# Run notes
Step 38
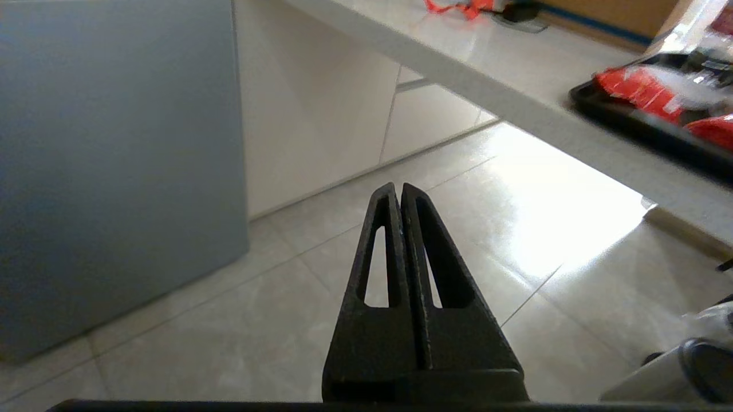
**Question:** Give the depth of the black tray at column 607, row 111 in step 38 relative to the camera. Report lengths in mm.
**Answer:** ~404 millimetres

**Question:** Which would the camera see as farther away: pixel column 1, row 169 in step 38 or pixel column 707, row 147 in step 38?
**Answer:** pixel column 1, row 169 in step 38

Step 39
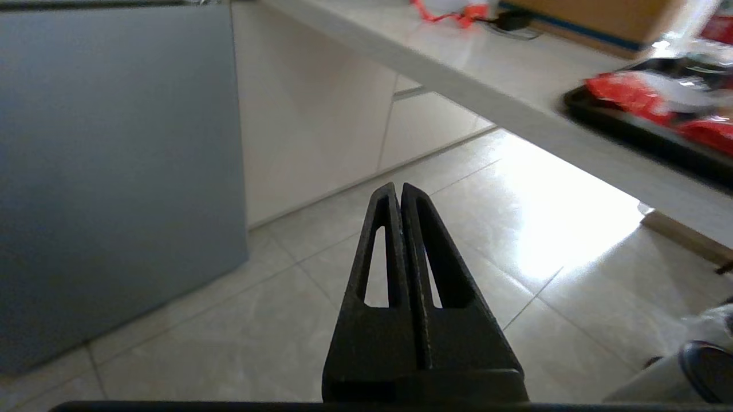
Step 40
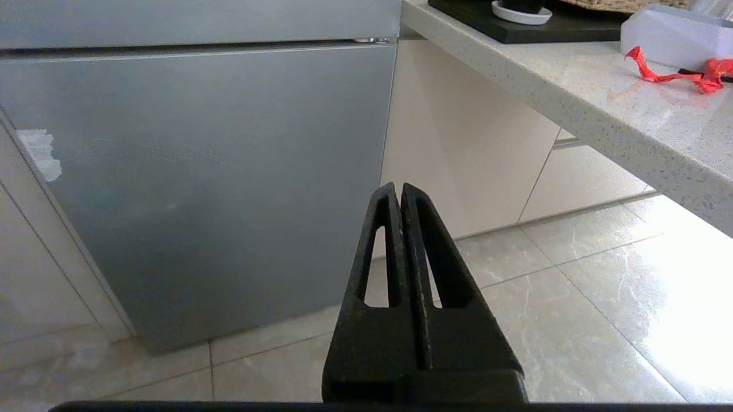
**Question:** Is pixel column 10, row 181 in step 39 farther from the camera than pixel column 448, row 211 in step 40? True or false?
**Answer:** false

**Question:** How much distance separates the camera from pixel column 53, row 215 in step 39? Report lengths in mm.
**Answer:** ~751 millimetres

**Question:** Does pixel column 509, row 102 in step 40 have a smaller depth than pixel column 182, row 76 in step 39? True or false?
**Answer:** false

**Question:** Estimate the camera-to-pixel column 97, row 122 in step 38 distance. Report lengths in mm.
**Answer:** ~717 millimetres

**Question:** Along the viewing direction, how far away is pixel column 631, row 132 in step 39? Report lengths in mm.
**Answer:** ~386 millimetres

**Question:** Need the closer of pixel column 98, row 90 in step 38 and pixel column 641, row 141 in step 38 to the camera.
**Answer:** pixel column 641, row 141 in step 38

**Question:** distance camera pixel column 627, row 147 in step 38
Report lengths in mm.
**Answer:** ~390 millimetres

